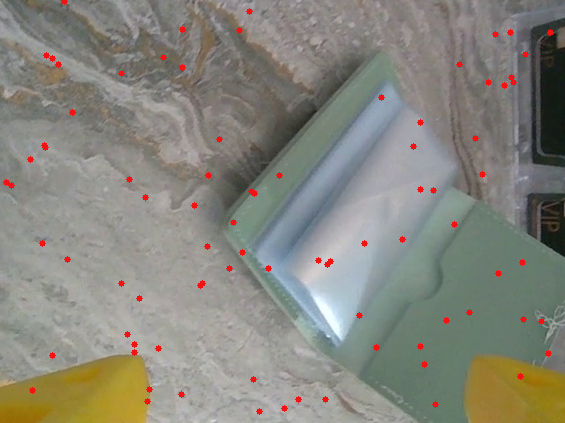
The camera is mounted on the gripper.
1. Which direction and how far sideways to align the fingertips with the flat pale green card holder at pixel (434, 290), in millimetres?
54 to the right
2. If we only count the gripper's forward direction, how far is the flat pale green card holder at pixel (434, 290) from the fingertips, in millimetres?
91
